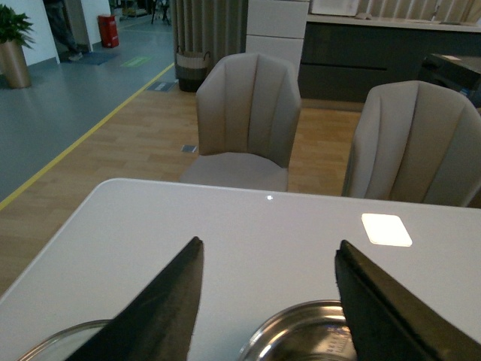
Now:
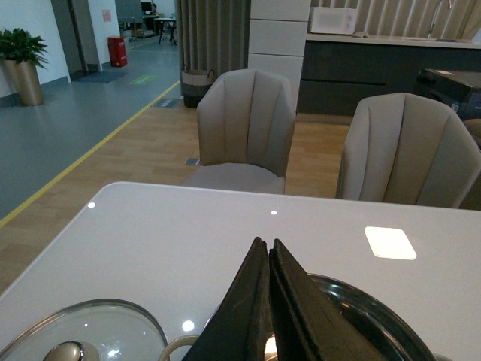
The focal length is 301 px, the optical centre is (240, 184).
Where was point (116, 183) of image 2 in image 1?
[113, 179]
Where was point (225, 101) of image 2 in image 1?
[225, 87]
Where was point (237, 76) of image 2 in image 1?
[239, 60]
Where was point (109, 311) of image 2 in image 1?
hidden
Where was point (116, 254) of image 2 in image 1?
[115, 262]
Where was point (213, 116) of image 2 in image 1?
[213, 103]
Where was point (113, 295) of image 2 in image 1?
[114, 312]
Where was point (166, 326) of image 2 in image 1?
hidden
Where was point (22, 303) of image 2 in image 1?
[11, 323]
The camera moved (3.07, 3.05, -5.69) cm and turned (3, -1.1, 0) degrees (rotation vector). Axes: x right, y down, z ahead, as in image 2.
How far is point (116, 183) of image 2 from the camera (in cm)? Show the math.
In image 1: (113, 179)
Lens distortion: small
Corrected for the turn = (113, 179) rotated by (-3, 1.1, 0) degrees = (120, 195)
Disparity in y = 195 - 183 = 12 px
Pixels from centre = 195 - 184 = 11 px
Depth = (focal length * move down - pixels from centre * move ahead) / disparity = (301 * 3.05 - 11 * (-5.69)) / 12 = (918.05 - (-62.59)) / 12 = 980.64 / 12 = 81.7 cm
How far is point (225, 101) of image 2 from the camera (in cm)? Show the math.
In image 1: (225, 87)
Lens distortion: small
Corrected for the turn = (225, 87) rotated by (-3, 1.1, 0) degrees = (231, 104)
Disparity in x = 231 - 225 = 6 px, too small to triangulate
Estimated depth ≈ 137.5 cm
